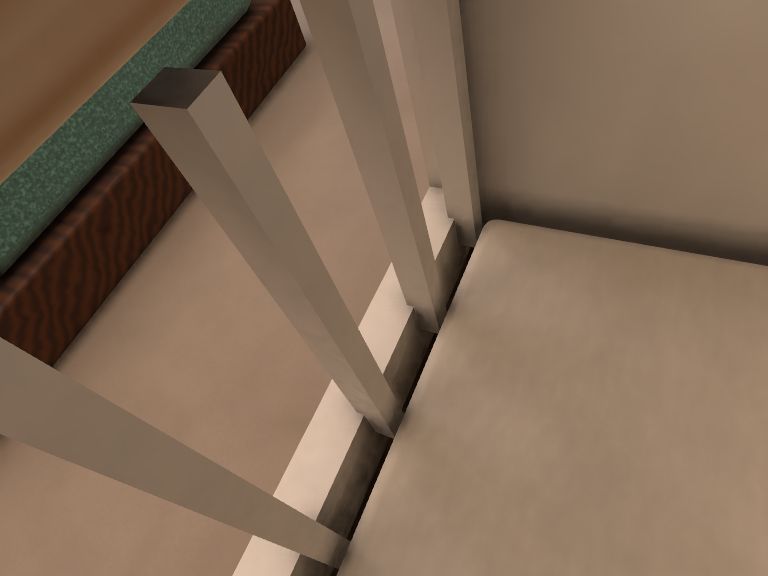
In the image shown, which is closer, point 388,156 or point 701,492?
point 388,156

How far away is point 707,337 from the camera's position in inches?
22.54

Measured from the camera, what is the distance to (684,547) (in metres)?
0.470

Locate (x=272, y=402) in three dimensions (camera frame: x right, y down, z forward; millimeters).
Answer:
(-255, 262, 1174)

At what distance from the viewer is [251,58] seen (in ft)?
5.812

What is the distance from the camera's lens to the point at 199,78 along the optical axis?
0.261m

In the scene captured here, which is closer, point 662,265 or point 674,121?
point 674,121

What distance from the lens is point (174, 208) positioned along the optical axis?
1621 millimetres

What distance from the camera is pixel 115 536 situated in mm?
1079

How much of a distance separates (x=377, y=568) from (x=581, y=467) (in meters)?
0.231

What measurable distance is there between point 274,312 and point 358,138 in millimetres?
923

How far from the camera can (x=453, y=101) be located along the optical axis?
578 millimetres

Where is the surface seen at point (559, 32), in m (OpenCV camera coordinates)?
(0.178, -0.259, 0.521)

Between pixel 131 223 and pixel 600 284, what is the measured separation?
1331 millimetres

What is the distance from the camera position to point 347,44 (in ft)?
1.232

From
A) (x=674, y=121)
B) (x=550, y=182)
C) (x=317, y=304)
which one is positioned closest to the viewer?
(x=317, y=304)

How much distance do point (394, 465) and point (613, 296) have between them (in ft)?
1.087

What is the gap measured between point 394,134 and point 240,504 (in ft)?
1.054

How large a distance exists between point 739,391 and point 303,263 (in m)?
0.475

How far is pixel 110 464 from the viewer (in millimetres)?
254

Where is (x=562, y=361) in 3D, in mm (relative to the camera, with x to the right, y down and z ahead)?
(207, 85, 594)

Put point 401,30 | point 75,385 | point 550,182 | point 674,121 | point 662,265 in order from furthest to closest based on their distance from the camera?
point 550,182 → point 662,265 → point 401,30 → point 674,121 → point 75,385

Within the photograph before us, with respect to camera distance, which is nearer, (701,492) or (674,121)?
(701,492)
